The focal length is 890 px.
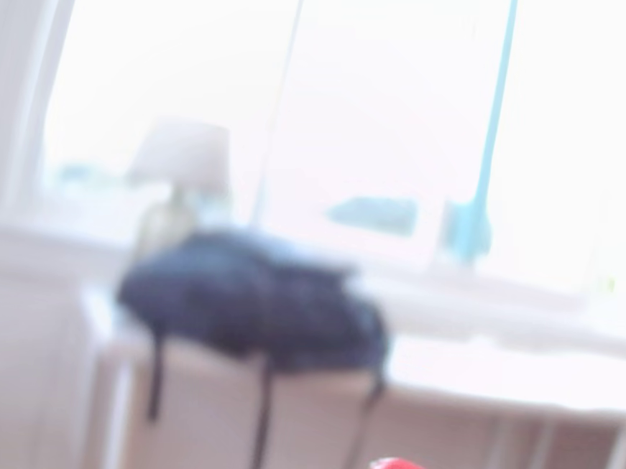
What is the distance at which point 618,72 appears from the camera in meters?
2.289

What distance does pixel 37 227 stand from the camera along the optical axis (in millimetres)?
1855

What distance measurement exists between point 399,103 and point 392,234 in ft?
1.063

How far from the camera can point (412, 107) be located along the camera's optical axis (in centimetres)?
214.3

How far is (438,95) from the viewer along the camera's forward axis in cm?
215.8

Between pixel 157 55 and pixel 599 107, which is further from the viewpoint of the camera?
pixel 599 107

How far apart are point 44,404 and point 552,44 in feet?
5.116

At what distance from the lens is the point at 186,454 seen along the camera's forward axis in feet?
6.480

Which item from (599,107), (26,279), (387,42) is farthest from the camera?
(599,107)

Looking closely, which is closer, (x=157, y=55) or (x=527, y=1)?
(x=157, y=55)

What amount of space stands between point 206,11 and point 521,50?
815 millimetres

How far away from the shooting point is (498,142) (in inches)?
87.18

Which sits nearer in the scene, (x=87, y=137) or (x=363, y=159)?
(x=87, y=137)

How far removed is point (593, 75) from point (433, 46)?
0.480 m

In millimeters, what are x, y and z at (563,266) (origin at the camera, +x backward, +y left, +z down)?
(-2309, -672, 77)

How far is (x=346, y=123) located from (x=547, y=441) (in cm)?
96.8

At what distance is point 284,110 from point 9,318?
789mm

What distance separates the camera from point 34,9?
5.880 feet

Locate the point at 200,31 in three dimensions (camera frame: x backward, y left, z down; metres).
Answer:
(-1.967, 0.253, -0.469)

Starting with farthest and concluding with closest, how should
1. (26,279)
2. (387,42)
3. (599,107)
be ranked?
1. (599,107)
2. (387,42)
3. (26,279)

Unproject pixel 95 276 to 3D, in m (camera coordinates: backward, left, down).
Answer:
(-1.891, 0.472, 0.089)

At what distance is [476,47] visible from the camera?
2.169 metres

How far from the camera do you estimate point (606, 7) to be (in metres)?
2.261
